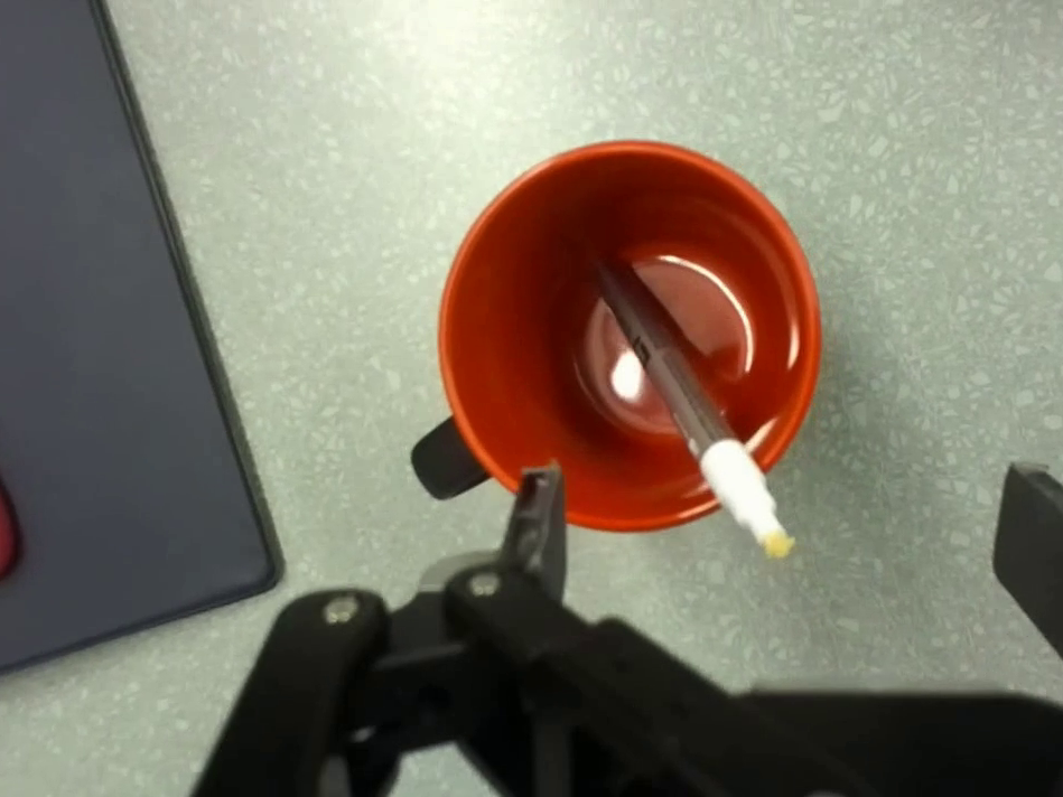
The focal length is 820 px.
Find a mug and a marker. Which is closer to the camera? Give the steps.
Mug: at (553, 401), depth ≈ 24.0 cm
Marker: at (733, 474), depth ≈ 16.8 cm
Compare the depths: 16.8 < 24.0
Closer to the camera: marker
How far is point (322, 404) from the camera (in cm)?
29.2
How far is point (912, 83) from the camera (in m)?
0.250
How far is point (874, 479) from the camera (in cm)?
25.7
